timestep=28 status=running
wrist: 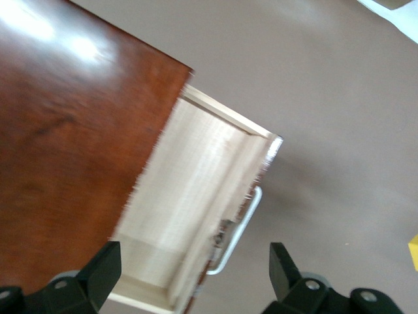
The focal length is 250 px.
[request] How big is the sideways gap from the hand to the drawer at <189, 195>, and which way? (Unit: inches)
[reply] Left: 1.0 in
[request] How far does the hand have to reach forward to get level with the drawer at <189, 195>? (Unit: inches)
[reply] 9.9 in
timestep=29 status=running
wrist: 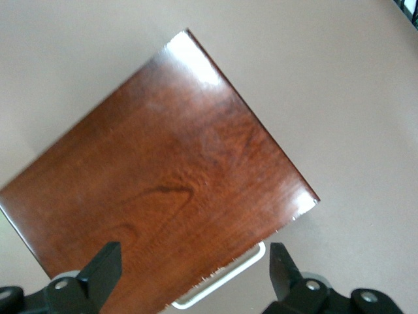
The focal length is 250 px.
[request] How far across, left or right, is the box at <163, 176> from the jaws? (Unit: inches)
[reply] Left: 1.9 in
